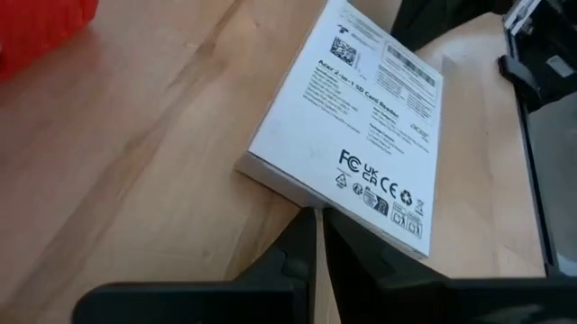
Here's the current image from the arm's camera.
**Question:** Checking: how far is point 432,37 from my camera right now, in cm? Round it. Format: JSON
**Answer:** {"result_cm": 19}

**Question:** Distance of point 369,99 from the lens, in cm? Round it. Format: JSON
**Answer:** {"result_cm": 13}

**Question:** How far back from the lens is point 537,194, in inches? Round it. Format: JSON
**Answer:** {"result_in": 8}

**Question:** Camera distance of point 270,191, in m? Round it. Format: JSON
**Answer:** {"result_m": 0.11}

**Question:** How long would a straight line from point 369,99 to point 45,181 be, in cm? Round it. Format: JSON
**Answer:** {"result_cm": 12}

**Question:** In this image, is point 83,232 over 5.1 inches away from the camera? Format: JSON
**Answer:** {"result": false}

